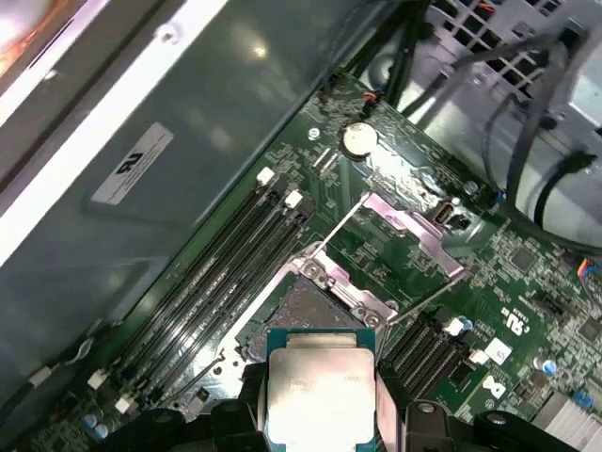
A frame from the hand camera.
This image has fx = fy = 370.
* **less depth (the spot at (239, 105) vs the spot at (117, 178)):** the spot at (117, 178)
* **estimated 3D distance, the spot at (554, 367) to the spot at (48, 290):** 0.26m
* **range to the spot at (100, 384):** 0.20m
